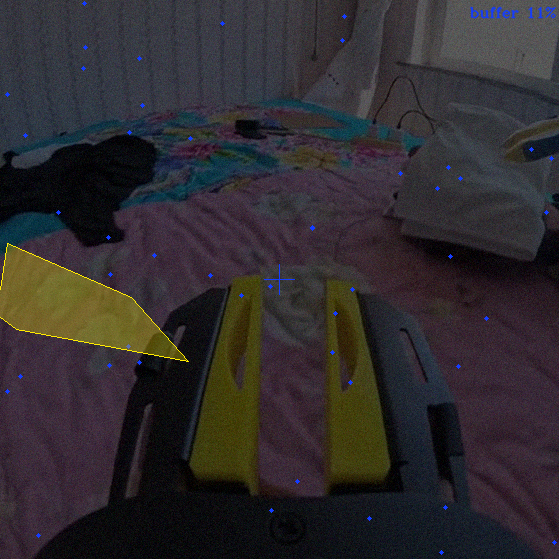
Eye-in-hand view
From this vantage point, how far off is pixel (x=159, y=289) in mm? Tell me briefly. Maybe 492 mm.
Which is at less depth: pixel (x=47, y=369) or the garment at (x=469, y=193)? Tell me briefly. That would be pixel (x=47, y=369).
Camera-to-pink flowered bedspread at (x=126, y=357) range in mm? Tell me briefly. Approximately 387 mm.
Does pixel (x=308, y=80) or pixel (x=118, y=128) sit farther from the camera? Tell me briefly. I'd go with pixel (x=308, y=80).
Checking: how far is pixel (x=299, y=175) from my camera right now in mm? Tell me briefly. The depth is 874 mm.
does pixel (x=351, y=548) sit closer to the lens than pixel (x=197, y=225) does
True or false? true
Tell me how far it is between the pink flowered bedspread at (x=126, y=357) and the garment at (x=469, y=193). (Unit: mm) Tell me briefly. Looks like 578 mm.
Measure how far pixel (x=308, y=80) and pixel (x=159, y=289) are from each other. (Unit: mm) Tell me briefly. It comes to 2101 mm.
